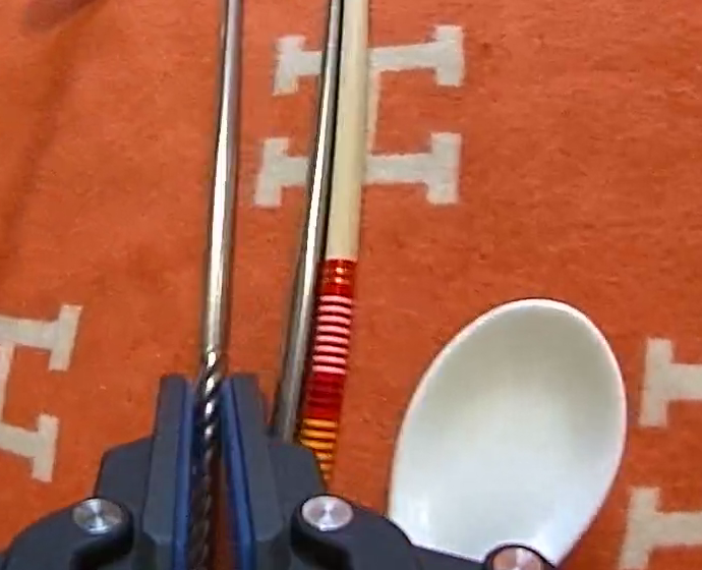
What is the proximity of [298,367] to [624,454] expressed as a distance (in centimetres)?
6.9

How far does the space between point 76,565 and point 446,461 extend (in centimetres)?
6.8

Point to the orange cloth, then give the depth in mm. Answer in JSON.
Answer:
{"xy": [657, 19], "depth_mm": 127}

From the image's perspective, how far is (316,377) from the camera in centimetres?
12.2

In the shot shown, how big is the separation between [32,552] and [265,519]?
0.104 feet

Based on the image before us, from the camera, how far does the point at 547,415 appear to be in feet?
0.363

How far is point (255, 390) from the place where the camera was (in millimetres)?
115

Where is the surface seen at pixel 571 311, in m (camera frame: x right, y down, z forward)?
(0.040, 0.005, 0.109)

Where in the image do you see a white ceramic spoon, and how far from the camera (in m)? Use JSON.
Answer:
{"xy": [510, 432], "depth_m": 0.112}

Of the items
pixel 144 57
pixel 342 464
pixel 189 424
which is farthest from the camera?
pixel 144 57

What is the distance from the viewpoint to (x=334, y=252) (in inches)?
5.02

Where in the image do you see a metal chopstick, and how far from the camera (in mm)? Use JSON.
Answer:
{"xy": [225, 141], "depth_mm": 139}

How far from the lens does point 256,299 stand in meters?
0.134

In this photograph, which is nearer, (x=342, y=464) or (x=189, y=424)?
(x=189, y=424)

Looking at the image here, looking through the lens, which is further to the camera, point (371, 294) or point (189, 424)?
point (371, 294)

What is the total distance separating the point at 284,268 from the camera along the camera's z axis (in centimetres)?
13.4

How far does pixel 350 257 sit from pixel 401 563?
6.7 centimetres

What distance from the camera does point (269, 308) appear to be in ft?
0.436

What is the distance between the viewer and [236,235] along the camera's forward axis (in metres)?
0.138

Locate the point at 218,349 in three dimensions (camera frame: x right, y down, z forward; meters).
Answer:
(-0.028, 0.014, 0.128)
